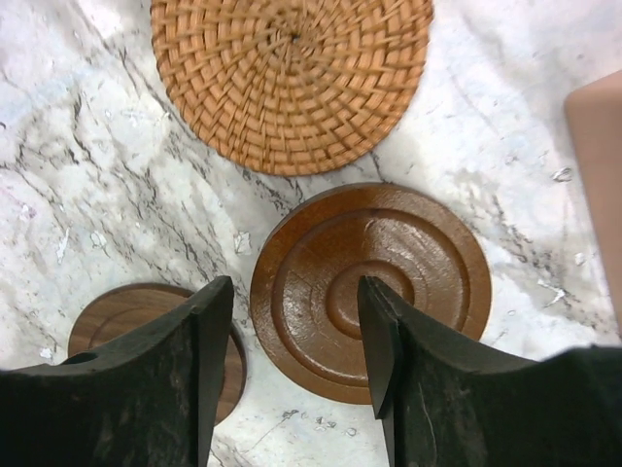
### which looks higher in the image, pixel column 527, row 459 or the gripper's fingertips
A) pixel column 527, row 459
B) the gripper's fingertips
B) the gripper's fingertips

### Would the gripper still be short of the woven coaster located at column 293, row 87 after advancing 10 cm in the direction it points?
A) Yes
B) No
B) No

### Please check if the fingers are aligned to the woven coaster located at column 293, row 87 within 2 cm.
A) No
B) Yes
A) No

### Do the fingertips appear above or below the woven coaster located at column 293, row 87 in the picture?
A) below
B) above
A) below

